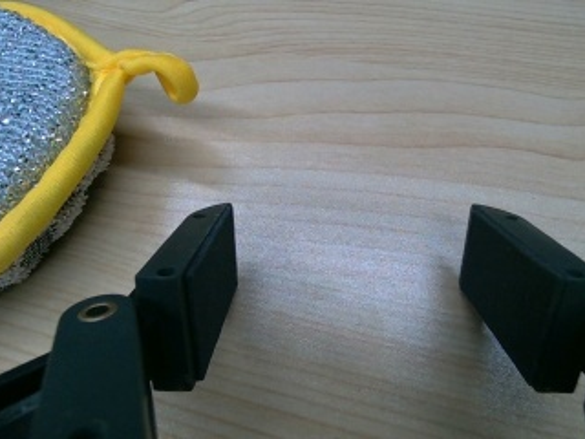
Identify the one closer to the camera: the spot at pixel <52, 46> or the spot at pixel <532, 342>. the spot at pixel <532, 342>
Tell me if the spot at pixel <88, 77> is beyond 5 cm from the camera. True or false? true
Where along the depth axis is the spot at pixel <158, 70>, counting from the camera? 11.0 cm
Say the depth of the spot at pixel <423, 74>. 14.3 cm
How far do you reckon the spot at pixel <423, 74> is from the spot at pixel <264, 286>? 9.7 cm
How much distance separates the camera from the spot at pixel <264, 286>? 10.9 cm
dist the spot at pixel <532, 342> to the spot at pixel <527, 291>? 0.9 cm
